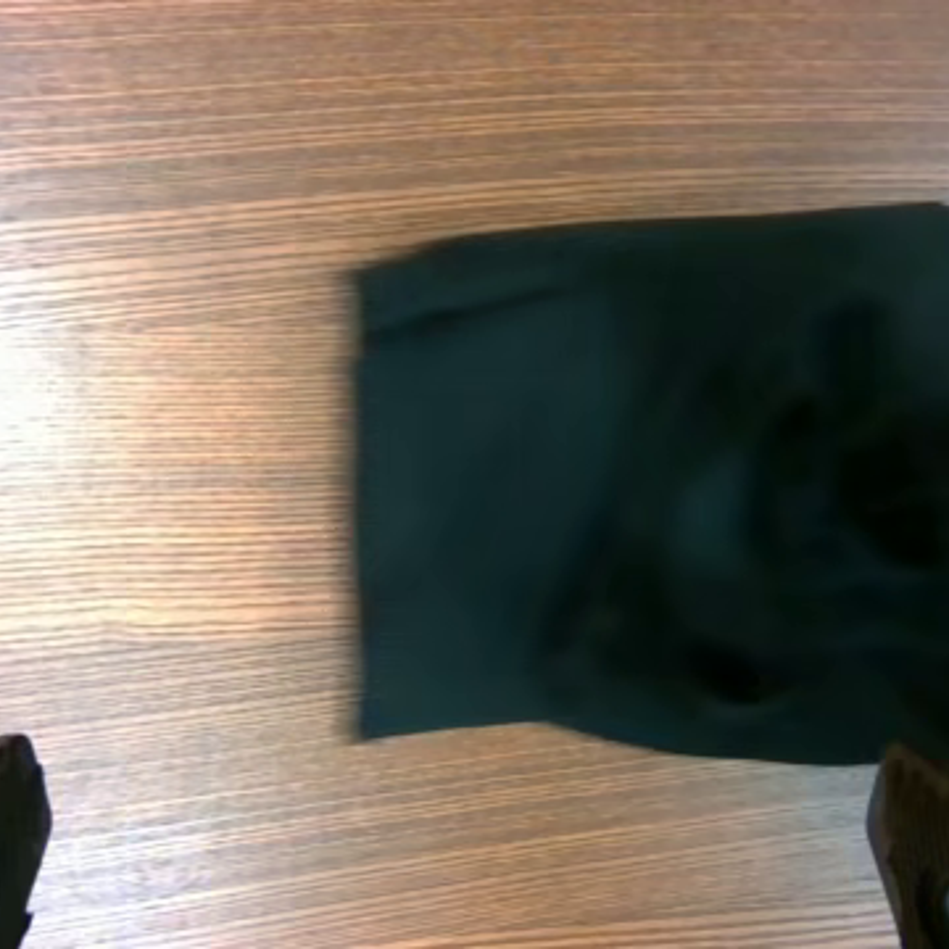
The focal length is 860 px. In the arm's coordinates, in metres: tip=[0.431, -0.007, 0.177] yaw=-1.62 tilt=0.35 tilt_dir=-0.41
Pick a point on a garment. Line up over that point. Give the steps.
Garment: at (836, 475)
Going straight down, the gripper lands at: (386, 505)
Gap right in the picture ≈ 0.158 m
Gap up in the picture ≈ 0.009 m
Picture right, in the arm's axes = (cos(yaw), sin(yaw)) = (cos(-1.62), sin(-1.62)) = (-0.049, -0.999)
Picture up, in the arm's axes = (-sin(yaw), cos(yaw)) = (0.999, -0.049)
Move = gap right * picture right + gap up * picture up = 0.158 * (-0.049, -0.999) + 0.009 * (0.999, -0.049) = (0.001, -0.158) m
Target = tip + move = (0.431, -0.007) + (0.001, -0.158) = (0.432, -0.165) m
Distance to move = sqrt(0.001^2 + (-0.158)^2) = 0.158 m
Lined up before moving (within 0.02 m)? 0.158 >= 0.02, so no
